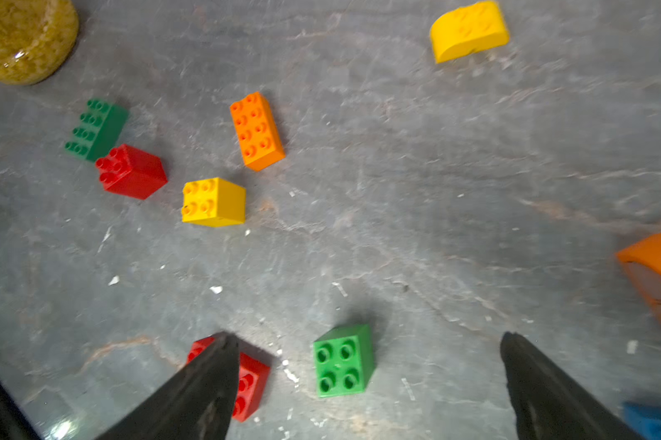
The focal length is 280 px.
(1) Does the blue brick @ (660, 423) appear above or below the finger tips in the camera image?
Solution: In the camera image, the blue brick @ (660, 423) is below the finger tips.
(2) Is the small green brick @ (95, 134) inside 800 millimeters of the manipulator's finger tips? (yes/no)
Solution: Yes.
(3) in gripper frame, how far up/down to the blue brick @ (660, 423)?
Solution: It's 9.6 centimeters down.
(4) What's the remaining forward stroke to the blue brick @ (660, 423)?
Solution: The blue brick @ (660, 423): 2.6 centimeters.
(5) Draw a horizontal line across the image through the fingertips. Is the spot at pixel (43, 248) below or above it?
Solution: The spot at pixel (43, 248) appears above the fingertips in the image.
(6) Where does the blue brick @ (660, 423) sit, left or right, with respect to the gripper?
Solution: Right, no doubt.
